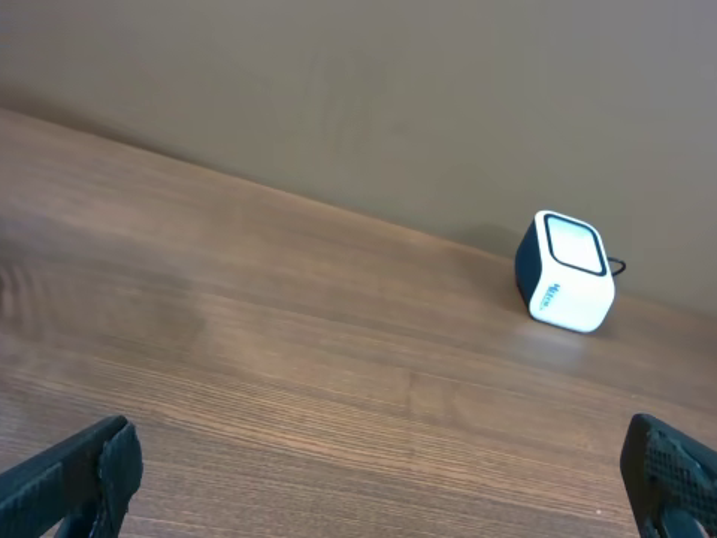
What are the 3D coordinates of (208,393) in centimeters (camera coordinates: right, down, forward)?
(-9.5, 8.0, 31.4)

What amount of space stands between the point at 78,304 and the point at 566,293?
1.457ft

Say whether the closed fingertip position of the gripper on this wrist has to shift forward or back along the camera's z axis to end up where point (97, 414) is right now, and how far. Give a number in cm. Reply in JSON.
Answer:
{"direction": "forward", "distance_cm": 18.3}

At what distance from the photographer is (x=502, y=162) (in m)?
0.594

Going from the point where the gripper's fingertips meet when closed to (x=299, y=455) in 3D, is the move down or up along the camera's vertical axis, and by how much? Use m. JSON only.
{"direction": "down", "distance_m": 0.078}

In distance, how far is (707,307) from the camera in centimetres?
68.2

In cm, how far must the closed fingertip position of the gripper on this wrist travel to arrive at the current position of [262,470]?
20.9

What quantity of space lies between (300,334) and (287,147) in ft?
0.962

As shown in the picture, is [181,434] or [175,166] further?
[175,166]

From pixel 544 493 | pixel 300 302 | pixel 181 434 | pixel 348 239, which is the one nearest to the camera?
pixel 181 434

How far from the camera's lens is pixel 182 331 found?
35.4 cm

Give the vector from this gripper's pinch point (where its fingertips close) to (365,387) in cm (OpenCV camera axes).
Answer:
(0.2, 5.4, 26.4)

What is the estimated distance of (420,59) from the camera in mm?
541

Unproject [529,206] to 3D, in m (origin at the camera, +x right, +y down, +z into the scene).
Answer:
(0.223, -0.081, 0.621)

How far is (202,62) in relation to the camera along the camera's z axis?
1.821 feet

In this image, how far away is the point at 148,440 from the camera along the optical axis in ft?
0.901

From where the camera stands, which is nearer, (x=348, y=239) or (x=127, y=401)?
(x=127, y=401)

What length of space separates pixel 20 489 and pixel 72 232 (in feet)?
1.319

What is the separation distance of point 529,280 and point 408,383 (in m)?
0.231

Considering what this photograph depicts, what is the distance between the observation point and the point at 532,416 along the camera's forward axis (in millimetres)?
385

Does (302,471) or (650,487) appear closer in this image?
(650,487)

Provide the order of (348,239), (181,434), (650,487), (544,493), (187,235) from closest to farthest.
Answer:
(650,487) < (181,434) < (544,493) < (187,235) < (348,239)

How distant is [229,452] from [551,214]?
44.5 centimetres

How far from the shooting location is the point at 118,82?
1.877 ft

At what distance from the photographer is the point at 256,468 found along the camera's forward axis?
0.279m

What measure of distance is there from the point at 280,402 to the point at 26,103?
518 mm

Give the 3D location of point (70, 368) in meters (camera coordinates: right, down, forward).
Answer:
(-0.174, 0.060, 0.300)
